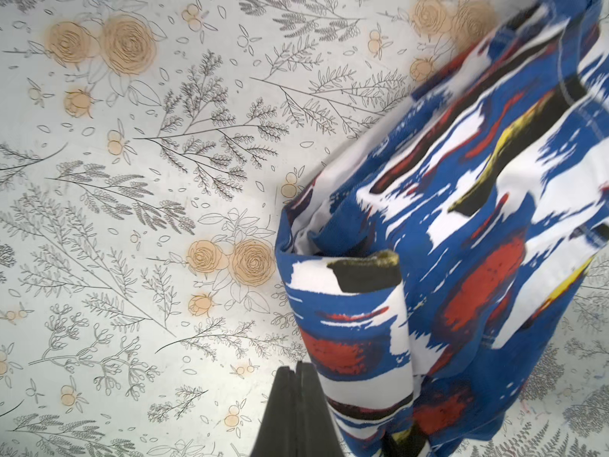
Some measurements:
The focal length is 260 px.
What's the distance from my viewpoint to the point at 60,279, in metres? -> 0.197
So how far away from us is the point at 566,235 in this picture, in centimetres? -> 23.8
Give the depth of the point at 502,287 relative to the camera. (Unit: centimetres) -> 24.2
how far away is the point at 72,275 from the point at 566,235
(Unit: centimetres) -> 42.2
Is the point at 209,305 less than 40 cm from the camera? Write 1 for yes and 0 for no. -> 1
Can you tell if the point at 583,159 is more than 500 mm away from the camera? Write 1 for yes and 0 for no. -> 0
